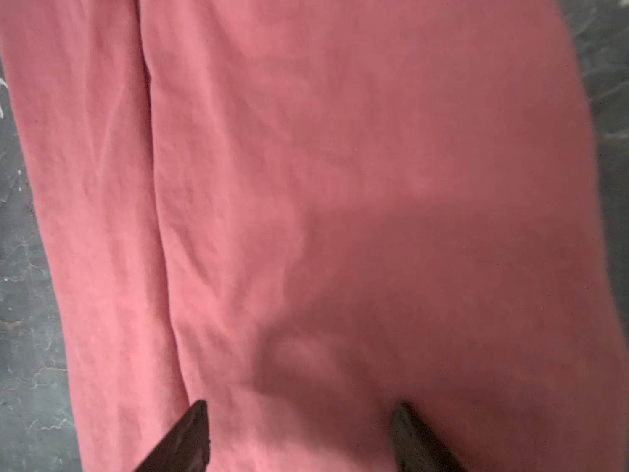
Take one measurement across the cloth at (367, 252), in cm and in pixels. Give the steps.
Real span: about 24.9 cm
Opposite edges: (46, 252), (604, 252)
Span in the image = 604 - 46 = 558 px
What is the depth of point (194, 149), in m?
0.114
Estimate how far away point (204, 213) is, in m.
0.114
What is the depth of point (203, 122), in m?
0.111
